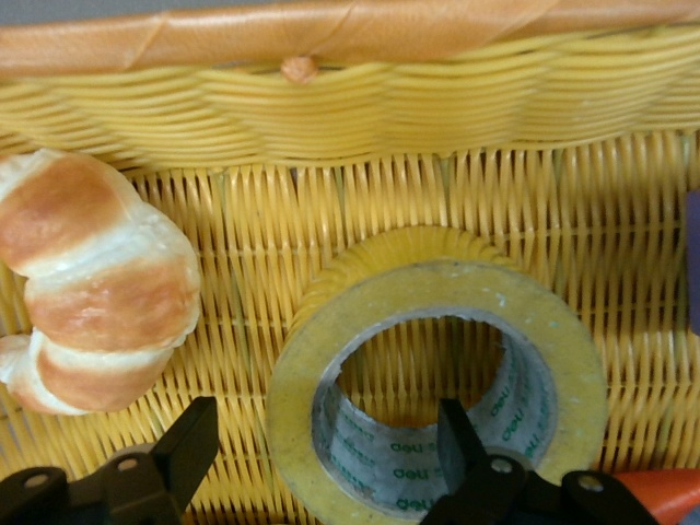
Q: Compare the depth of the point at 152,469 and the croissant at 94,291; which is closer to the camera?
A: the point at 152,469
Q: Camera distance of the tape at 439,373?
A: 18.8 centimetres
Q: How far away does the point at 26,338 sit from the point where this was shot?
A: 16.7 centimetres
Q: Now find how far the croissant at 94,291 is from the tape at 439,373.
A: 13.7 centimetres
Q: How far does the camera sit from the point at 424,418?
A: 19.3 centimetres
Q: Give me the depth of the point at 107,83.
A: 10.9 centimetres
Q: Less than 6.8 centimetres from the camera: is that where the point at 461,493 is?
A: nope
